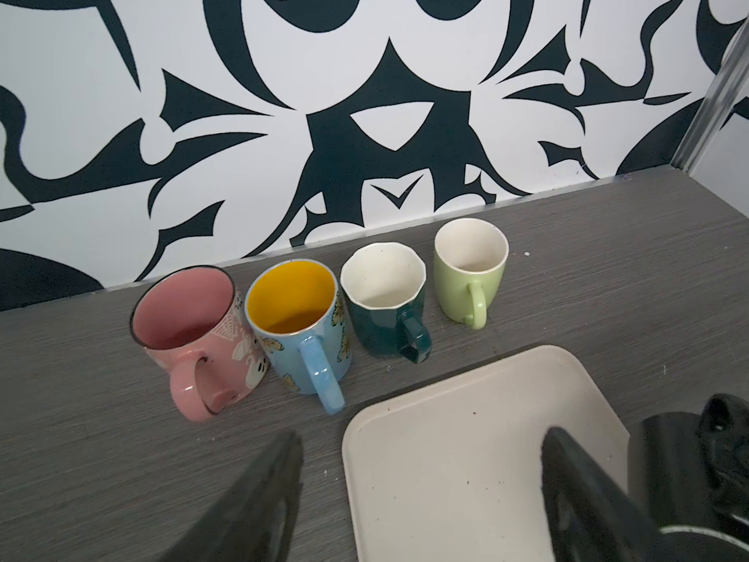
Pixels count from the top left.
**Turn the image a quarter turn anticlockwise: which of the handle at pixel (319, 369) or the mug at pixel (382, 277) is then nearer the right-hand edge?**
the handle

**Suppose the picture is drawn on a screen starting at its top row. Which shows up first, the handle or the mug?**
the mug

**Which direction in the camera image, right or left, would you advise sending the gripper so it ends up nearer the handle?**
left

